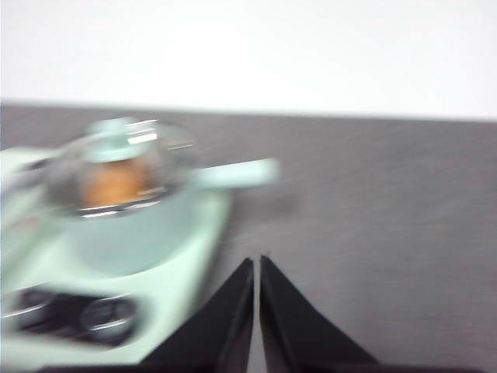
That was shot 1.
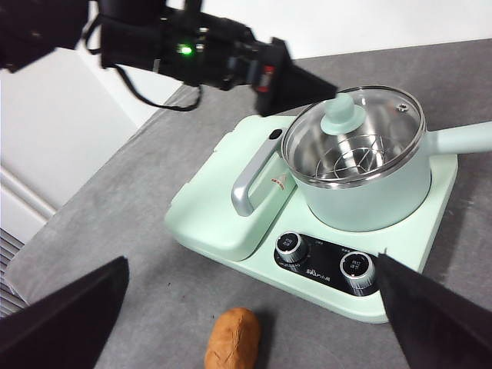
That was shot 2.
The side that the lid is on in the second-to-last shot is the left.
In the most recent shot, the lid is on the right.
